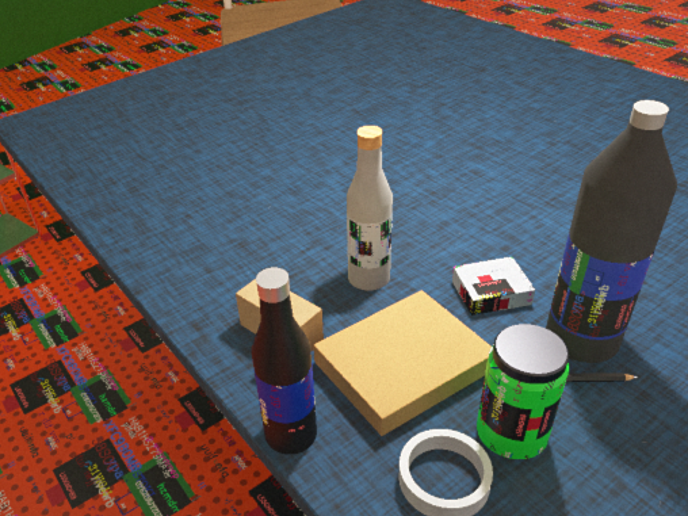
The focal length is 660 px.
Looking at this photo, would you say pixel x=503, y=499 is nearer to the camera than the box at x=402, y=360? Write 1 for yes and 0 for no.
1
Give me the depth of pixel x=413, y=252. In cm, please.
99.5 centimeters.
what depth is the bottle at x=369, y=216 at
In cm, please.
85.1 centimeters.
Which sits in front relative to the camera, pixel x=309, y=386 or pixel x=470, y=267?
Pixel x=309, y=386.
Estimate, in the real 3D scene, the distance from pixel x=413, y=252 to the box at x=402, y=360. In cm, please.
25.1 centimeters.
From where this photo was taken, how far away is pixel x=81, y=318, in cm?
180.9 centimeters.
